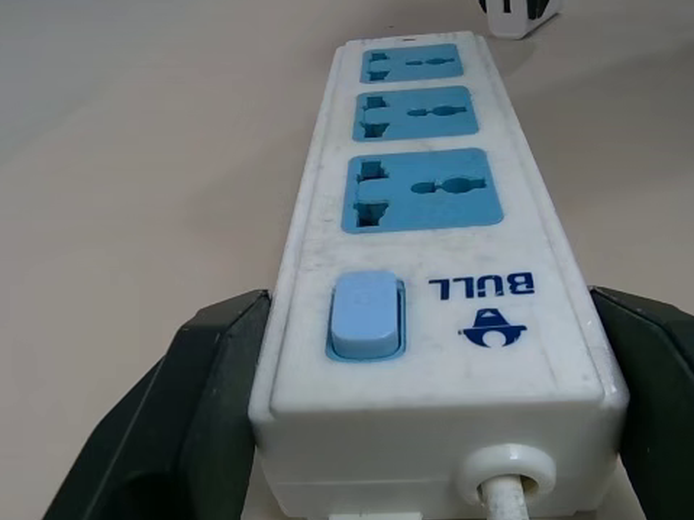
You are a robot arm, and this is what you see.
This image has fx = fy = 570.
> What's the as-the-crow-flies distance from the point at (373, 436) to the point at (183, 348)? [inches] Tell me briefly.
The distance is about 1.2 in.
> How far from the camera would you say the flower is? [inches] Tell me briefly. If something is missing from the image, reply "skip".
skip
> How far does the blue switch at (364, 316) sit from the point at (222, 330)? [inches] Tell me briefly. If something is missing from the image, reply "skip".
0.9 in or so.
